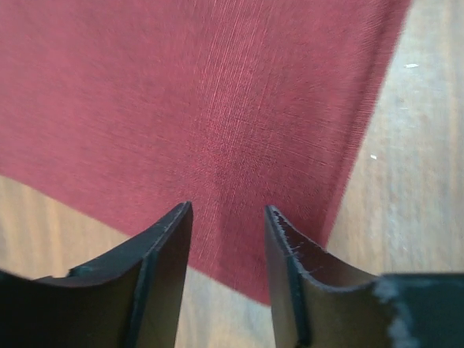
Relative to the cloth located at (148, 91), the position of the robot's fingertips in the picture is lower.
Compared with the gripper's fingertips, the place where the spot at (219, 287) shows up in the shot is lower.
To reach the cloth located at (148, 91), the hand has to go left.
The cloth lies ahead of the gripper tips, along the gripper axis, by 2.9 in.
